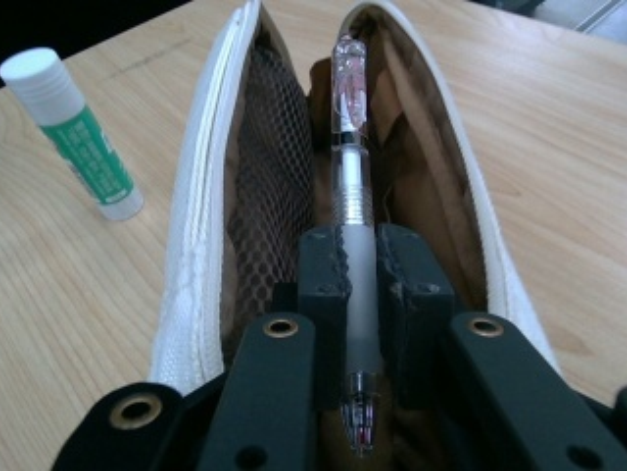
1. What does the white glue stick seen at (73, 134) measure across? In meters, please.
0.024 m
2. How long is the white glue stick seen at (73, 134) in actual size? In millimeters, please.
96 mm
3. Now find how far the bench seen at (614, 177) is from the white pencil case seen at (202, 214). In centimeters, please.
23.2 cm
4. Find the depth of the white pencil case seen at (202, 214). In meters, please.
0.111 m
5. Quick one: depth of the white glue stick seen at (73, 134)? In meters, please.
0.208 m
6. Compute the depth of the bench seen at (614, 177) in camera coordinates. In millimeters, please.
235 mm
